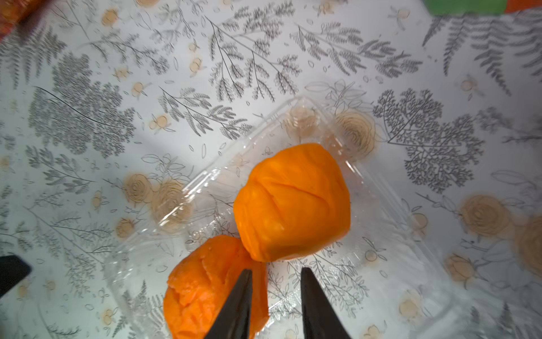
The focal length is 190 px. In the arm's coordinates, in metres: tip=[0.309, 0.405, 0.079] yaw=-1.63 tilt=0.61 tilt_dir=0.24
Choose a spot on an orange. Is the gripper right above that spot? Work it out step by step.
Orange: at (202, 280)
Where the gripper would land: (289, 245)
Error right in the image ≈ -0.045 m
Error up in the image ≈ -0.008 m
Image right, in the arm's axes = (cos(yaw), sin(yaw)) = (cos(-1.63), sin(-1.63)) = (-0.059, -0.998)
Image up, in the arm's axes = (-sin(yaw), cos(yaw)) = (0.998, -0.059)
Move = error right × image right + error up × image up = -0.045 × (-0.059, -0.998) + (-0.008) × (0.998, -0.059) = (-0.005, 0.045) m
New position = tip + move = (0.309, 0.405) + (-0.005, 0.045) = (0.304, 0.450) m
Length of the move = √((-0.005)² + 0.045²) = 0.045 m
Lined up (within 0.02 m)? 0.045 ≥ 0.02, so no
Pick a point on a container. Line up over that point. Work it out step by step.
Container: at (386, 285)
Where the gripper would land: (289, 245)
Error right in the image ≈ 0.074 m
Error up in the image ≈ -0.023 m
Image right, in the arm's axes = (cos(yaw), sin(yaw)) = (cos(-1.63), sin(-1.63)) = (-0.059, -0.998)
Image up, in the arm's axes = (-sin(yaw), cos(yaw)) = (0.998, -0.059)
Move = error right × image right + error up × image up = 0.074 × (-0.059, -0.998) + (-0.023) × (0.998, -0.059) = (-0.027, -0.072) m
New position = tip + move = (0.309, 0.405) + (-0.027, -0.072) = (0.282, 0.333) m
Length of the move = √((-0.027)² + (-0.072)²) = 0.077 m
Lined up to begin with (within 0.02 m)? 0.077 ≥ 0.02, so no
